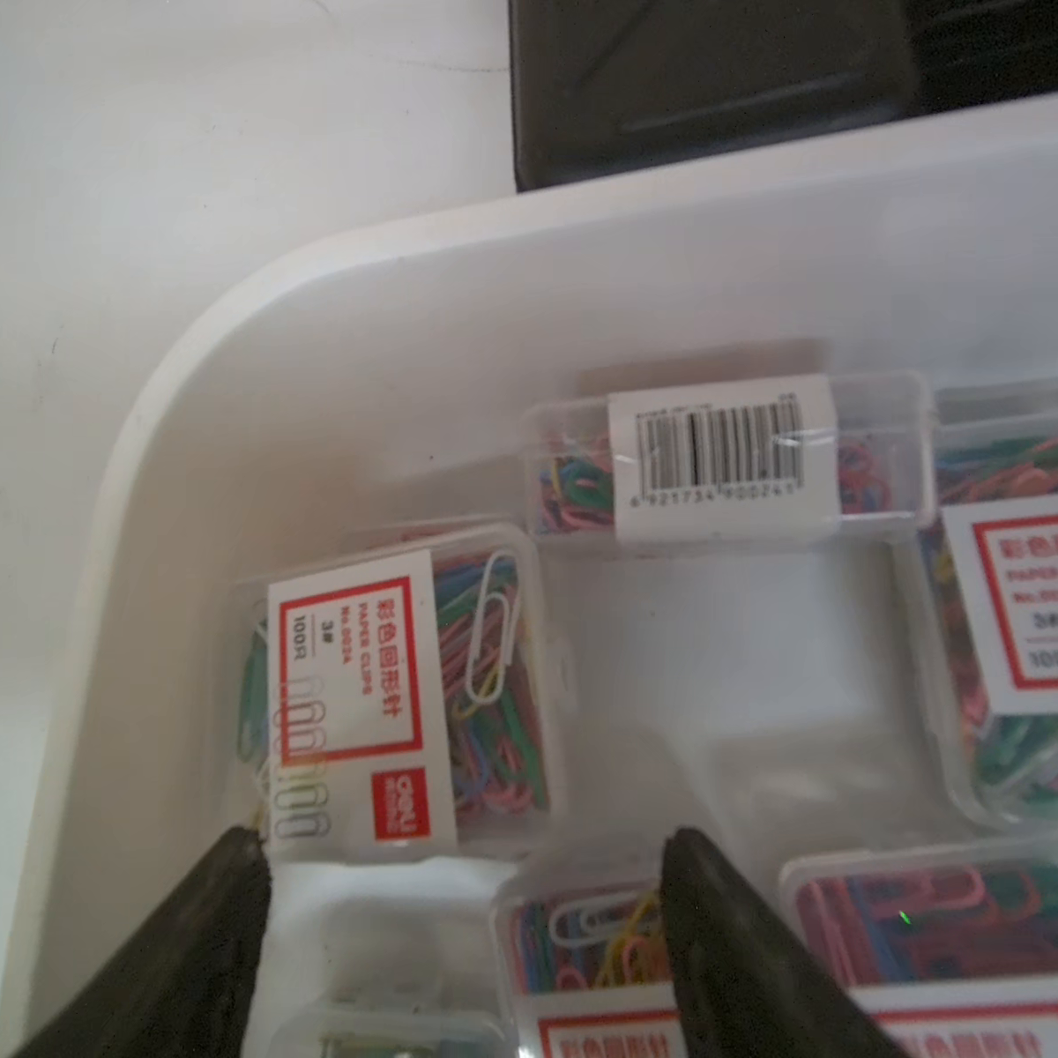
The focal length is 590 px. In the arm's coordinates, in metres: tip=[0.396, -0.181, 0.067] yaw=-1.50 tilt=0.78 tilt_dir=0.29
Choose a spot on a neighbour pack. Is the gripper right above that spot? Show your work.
Neighbour pack: pixel (584, 935)
Going straight down, the gripper lands at: (467, 860)
Error right in the image ~ 0.017 m
Error up in the image ~ -0.017 m
Image right, in the arm's axes = (cos(yaw), sin(yaw)) = (cos(-1.50), sin(-1.50)) = (0.071, -0.997)
Image up, in the arm's axes = (-sin(yaw), cos(yaw)) = (0.997, 0.071)
Move = error right * image right + error up * image up = 0.017 * (0.071, -0.997) + (-0.017) * (0.997, 0.071) = (-0.016, -0.018) m
Goal = tip + move = (0.396, -0.181) + (-0.016, -0.018) = (0.380, -0.199) m
Distance to move = sqrt((-0.016)**2 + (-0.018)**2) = 0.024 m
Lined up (within 0.02 m)? 0.024 >= 0.02, so no
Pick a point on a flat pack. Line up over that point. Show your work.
Flat pack: pixel (398, 697)
Going straight down, the gripper lands at: (467, 860)
Error right in the image ~ -0.012 m
Error up in the image ~ 0.024 m
Image right, in the arm's axes = (cos(yaw), sin(yaw)) = (cos(-1.50), sin(-1.50)) = (0.071, -0.997)
Image up, in the arm's axes = (-sin(yaw), cos(yaw)) = (0.997, 0.071)
Move = error right * image right + error up * image up = -0.012 * (0.071, -0.997) + 0.024 * (0.997, 0.071) = (0.023, 0.014) m
Goal = tip + move = (0.396, -0.181) + (0.023, 0.014) = (0.419, -0.167) m
Distance to move = sqrt(0.023**2 + 0.014**2) = 0.027 m
Lined up to begin with (within 0.02 m)? 0.027 >= 0.02, so no
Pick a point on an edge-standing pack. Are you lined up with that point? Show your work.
Edge-standing pack: pixel (722, 459)
Going straight down, the gripper lands at: (467, 860)
Error right in the image ~ 0.044 m
Error up in the image ~ 0.060 m
Image right, in the arm's axes = (cos(yaw), sin(yaw)) = (cos(-1.50), sin(-1.50)) = (0.071, -0.997)
Image up, in the arm's axes = (-sin(yaw), cos(yaw)) = (0.997, 0.071)
Move = error right * image right + error up * image up = 0.044 * (0.071, -0.997) + 0.060 * (0.997, 0.071) = (0.063, -0.040) m
Goal = tip + move = (0.396, -0.181) + (0.063, -0.040) = (0.459, -0.221) m
Distance to move = sqrt(0.063**2 + (-0.040)**2) = 0.075 m
Lined up (within 0.02 m)? 0.075 >= 0.02, so no
